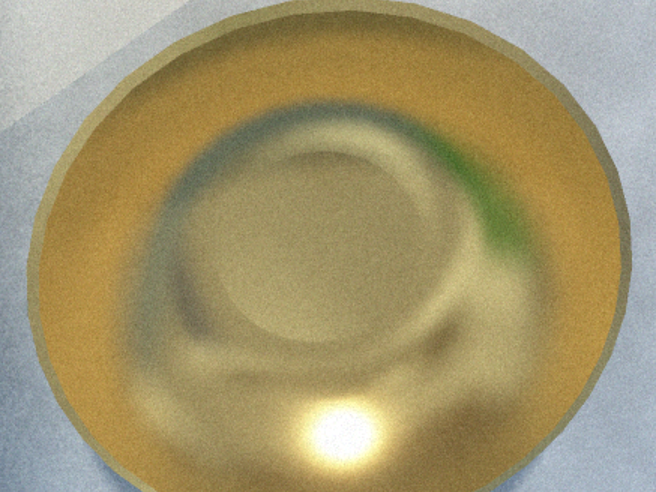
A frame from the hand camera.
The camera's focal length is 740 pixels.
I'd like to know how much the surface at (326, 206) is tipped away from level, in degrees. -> 0°
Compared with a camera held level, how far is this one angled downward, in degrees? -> 66°
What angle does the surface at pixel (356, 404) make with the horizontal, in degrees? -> 41°
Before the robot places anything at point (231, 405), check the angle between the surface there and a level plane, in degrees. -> 41°
